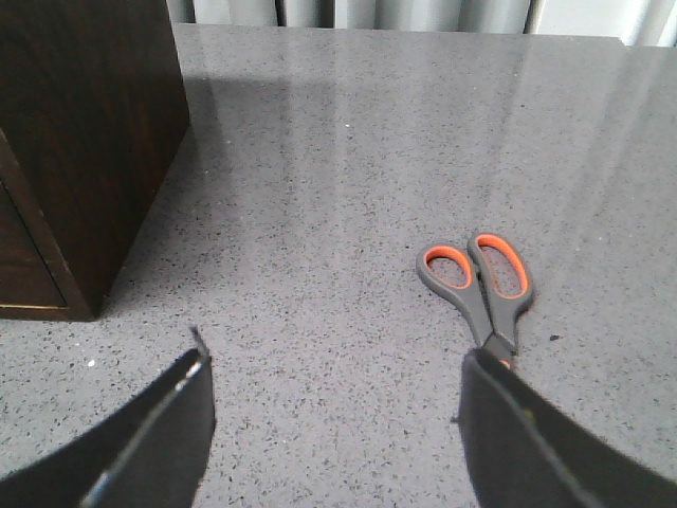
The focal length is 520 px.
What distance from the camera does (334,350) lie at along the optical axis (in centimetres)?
32.7

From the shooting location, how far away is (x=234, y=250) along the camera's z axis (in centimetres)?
39.1

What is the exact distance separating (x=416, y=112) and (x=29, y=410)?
42.3cm

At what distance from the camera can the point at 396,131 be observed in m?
0.52

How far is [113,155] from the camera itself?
355 millimetres

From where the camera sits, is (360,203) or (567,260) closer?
(567,260)

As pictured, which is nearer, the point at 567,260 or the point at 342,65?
the point at 567,260

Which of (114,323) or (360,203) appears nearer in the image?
(114,323)

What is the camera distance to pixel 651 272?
0.38 meters

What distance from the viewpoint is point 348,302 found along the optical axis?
1.167ft

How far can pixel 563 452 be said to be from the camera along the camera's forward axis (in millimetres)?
75

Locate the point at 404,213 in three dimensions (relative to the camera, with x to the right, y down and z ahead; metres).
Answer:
(0.051, -0.024, 0.425)

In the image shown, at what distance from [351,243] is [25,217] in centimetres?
21.3

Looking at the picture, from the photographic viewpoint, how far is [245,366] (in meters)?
0.32

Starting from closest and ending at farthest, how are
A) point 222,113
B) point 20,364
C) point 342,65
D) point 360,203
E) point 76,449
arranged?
point 76,449 < point 20,364 < point 360,203 < point 222,113 < point 342,65

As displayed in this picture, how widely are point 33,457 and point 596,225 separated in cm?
41.1

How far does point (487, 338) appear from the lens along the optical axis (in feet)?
1.07

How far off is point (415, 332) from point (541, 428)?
0.848ft

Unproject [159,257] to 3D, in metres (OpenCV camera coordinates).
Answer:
(-0.135, 0.011, 0.384)

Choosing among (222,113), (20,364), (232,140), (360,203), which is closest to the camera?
(20,364)

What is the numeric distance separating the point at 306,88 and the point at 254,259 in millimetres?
270

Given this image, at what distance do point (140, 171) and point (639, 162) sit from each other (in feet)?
1.43

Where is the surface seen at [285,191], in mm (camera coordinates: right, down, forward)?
(-49, -45, 445)
